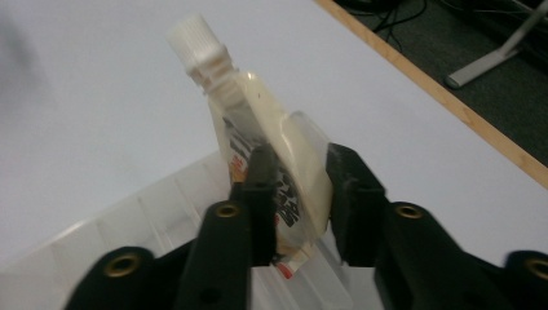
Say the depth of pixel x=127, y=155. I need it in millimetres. 264 mm
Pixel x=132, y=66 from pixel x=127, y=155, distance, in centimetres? 12.1 cm
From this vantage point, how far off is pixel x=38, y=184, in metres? 0.246 m
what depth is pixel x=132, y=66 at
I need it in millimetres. 323 mm
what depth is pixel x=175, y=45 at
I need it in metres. 0.106 m
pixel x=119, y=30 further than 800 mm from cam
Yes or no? no
